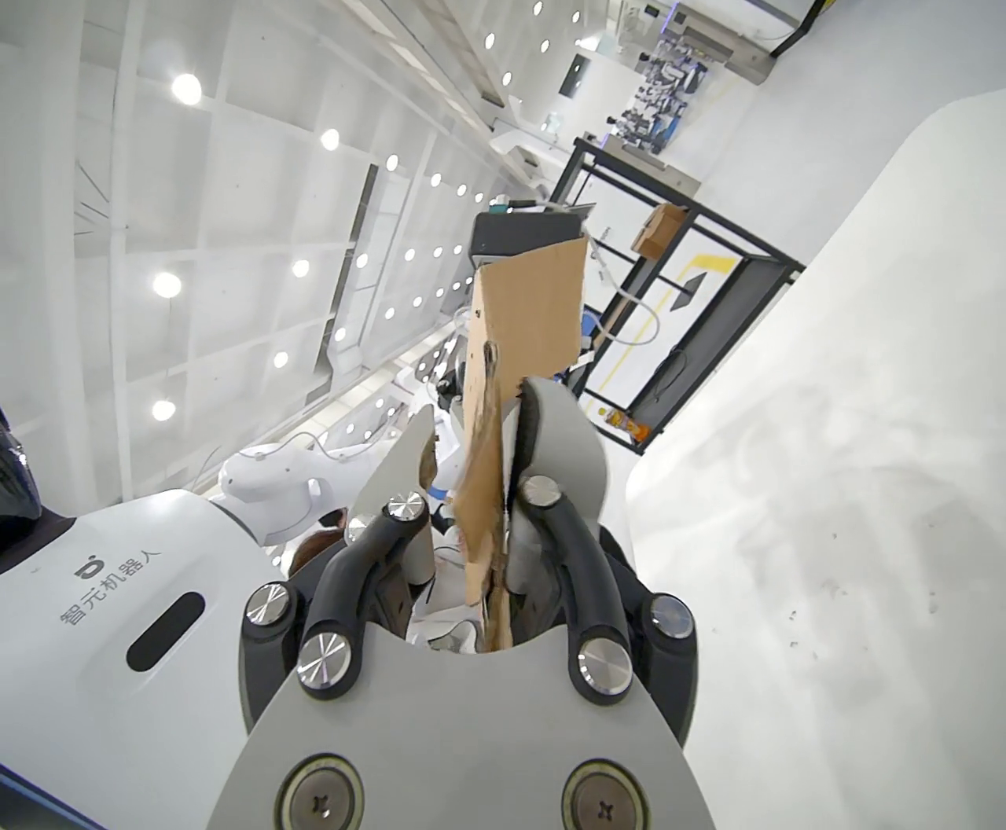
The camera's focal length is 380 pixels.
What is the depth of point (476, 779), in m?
0.047
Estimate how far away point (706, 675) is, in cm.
30.4
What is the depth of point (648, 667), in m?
0.062
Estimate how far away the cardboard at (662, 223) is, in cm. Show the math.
Actual size ~ 16.9 cm
Edge pixels: (643, 256), (674, 206)
Apparent size = sqrt((674 - 643)**2 + (256 - 206)**2) = 59 px
Distance = focal length * actual size / apparent size = 380 * 16.9 / 59 = 108.8 cm
